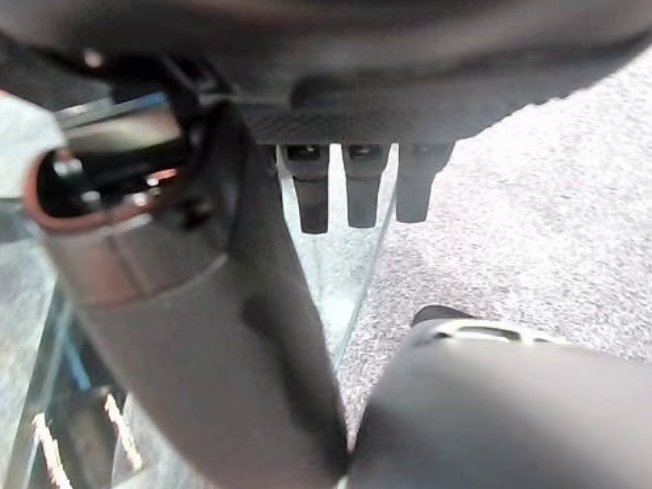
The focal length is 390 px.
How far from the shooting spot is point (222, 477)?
86mm

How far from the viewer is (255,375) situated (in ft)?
0.244

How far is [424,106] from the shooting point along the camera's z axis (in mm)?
65

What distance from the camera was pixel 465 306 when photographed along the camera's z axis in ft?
1.808

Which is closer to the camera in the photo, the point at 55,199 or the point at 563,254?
the point at 55,199

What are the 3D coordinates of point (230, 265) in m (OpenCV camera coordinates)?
(-0.015, 0.003, 0.063)

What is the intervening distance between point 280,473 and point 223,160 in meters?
0.072

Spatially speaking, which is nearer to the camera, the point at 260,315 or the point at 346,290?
the point at 260,315

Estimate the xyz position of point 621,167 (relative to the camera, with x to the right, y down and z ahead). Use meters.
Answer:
(0.408, -0.107, 0.551)

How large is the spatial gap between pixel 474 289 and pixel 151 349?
545mm

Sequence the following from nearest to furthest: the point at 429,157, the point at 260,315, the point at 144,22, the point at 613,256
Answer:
1. the point at 144,22
2. the point at 260,315
3. the point at 429,157
4. the point at 613,256

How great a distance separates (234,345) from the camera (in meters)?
0.069

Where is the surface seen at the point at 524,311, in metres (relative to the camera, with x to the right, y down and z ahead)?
(0.269, 0.091, 0.537)

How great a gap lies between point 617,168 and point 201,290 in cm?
65.7

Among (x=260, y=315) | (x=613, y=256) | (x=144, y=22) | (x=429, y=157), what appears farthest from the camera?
(x=613, y=256)

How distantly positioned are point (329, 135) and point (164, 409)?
0.061 meters

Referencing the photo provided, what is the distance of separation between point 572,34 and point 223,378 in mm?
75

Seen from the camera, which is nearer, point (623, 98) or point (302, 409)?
point (302, 409)

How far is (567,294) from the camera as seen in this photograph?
533 mm

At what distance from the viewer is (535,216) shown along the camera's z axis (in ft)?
1.832

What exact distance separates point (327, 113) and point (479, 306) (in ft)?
1.760

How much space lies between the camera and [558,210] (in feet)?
1.820

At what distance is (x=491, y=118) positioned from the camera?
6.9cm
